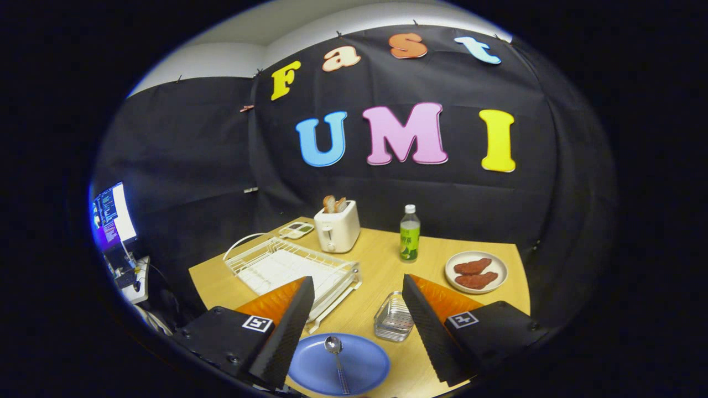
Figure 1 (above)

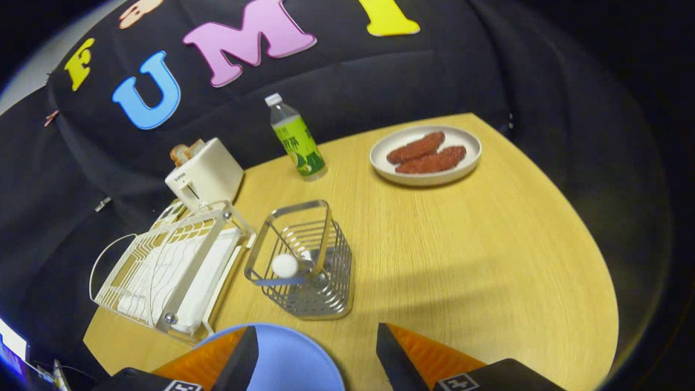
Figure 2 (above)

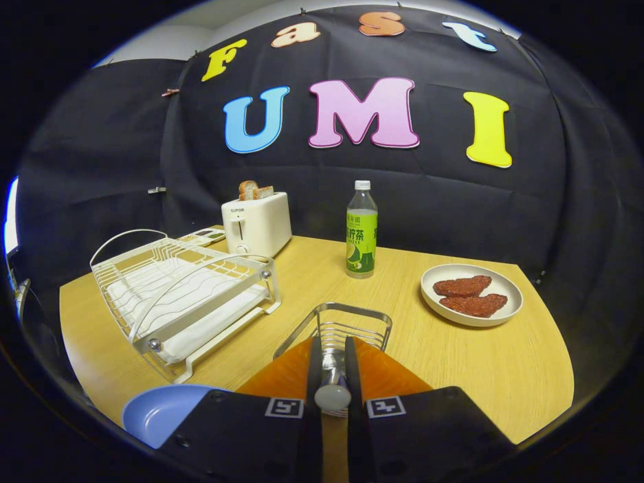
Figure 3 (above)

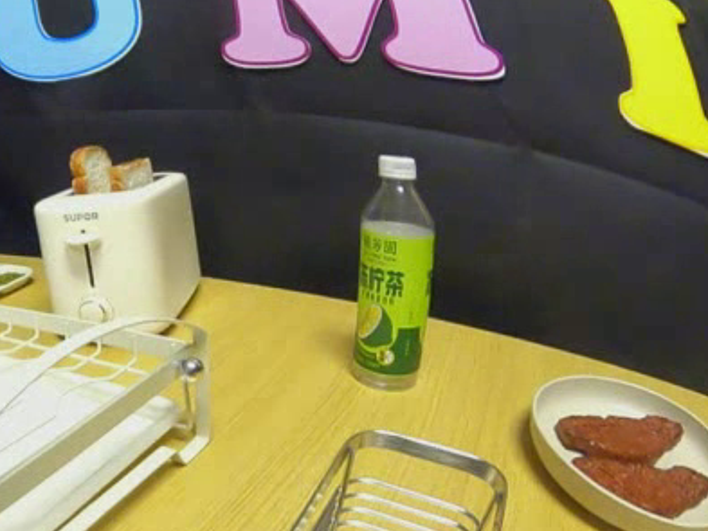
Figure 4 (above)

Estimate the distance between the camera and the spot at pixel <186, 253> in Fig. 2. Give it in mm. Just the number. 408
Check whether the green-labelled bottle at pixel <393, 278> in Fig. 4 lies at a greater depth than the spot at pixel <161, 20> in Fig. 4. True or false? False
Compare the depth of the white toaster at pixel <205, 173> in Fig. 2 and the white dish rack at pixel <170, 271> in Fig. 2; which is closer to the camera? white dish rack
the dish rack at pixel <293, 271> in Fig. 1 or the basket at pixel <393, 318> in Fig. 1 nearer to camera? basket
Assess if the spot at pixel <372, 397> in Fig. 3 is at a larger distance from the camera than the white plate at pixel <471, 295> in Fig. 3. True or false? False
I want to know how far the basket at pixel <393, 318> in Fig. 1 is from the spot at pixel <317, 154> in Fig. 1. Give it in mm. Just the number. 832
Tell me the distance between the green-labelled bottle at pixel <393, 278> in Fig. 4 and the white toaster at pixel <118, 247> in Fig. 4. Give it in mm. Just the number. 234
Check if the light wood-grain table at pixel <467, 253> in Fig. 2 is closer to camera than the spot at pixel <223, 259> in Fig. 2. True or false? True
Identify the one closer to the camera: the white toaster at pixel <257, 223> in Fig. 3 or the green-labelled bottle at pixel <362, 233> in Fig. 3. green-labelled bottle
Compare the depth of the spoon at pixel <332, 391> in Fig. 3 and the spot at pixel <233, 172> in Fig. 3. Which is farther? spot at pixel <233, 172> in Fig. 3
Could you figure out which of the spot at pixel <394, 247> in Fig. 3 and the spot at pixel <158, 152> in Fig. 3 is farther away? spot at pixel <158, 152> in Fig. 3
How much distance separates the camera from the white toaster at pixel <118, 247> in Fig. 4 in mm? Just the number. 484
